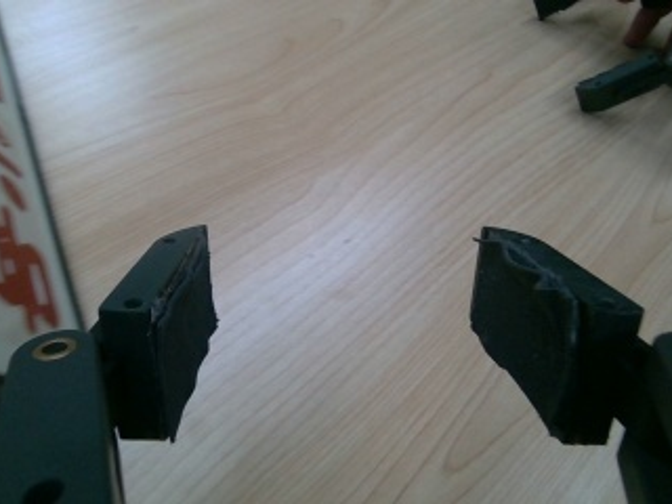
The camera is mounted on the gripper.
(1) how far away is pixel (x=549, y=257) from pixel (x=250, y=391)
a: 26.7 cm b: 5.6 cm c: 12.3 cm
Solution: c
(2) what's the real distance pixel (x=446, y=458) to pixel (x=406, y=292)
a: 4.2 cm b: 2.6 cm c: 6.9 cm
Solution: c
(3) how far away is pixel (x=423, y=70) from pixel (x=376, y=99)
a: 2.9 cm b: 7.3 cm c: 4.6 cm d: 11.8 cm
Solution: c
(4) Is pixel (x=549, y=257) or is pixel (x=406, y=292) the farther one from the camera?
a: pixel (x=549, y=257) b: pixel (x=406, y=292)
Solution: b
(5) How far from the camera would you say pixel (x=649, y=284) is?
a: 34.7 cm b: 50.4 cm c: 73.1 cm d: 23.9 cm
Solution: d
(6) What distance is pixel (x=250, y=391) from the camera at?
a: 11.1 cm b: 17.3 cm
Solution: b
(7) Depth of pixel (x=376, y=99) from the viewer?
a: 16.4 cm b: 27.0 cm
Solution: b
(8) What's the distance from my viewpoint to pixel (x=446, y=458)?
a: 37.7 cm b: 8.2 cm c: 80.6 cm d: 17.6 cm
Solution: d
